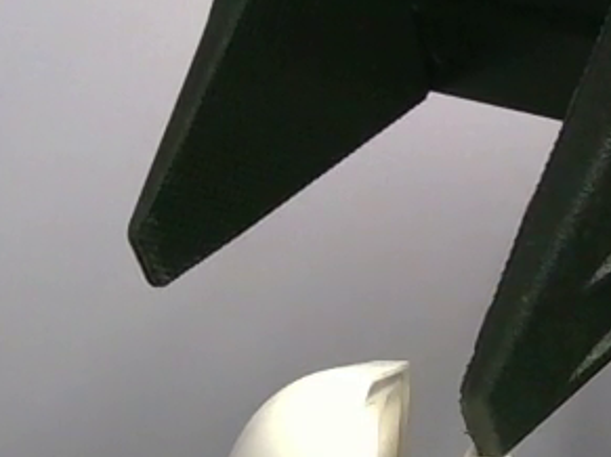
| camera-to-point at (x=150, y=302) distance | 855 mm |
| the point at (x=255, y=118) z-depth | 155 mm |
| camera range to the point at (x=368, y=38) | 168 mm |
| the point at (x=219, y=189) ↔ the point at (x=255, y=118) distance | 13 mm |
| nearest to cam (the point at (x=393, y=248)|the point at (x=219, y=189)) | the point at (x=219, y=189) |
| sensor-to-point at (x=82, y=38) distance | 809 mm |
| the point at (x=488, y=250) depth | 766 mm |
